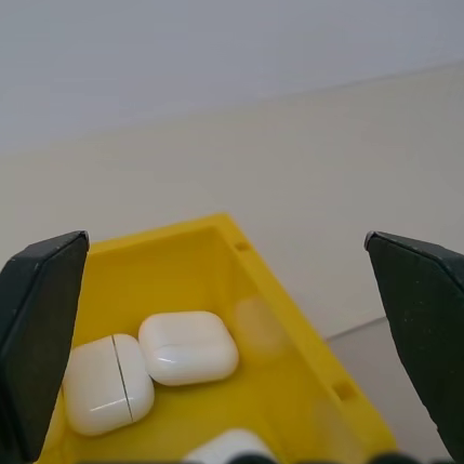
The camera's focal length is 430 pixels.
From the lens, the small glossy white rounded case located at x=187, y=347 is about 21.1 cm away.
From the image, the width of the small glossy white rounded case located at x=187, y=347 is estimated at 4.6 cm.
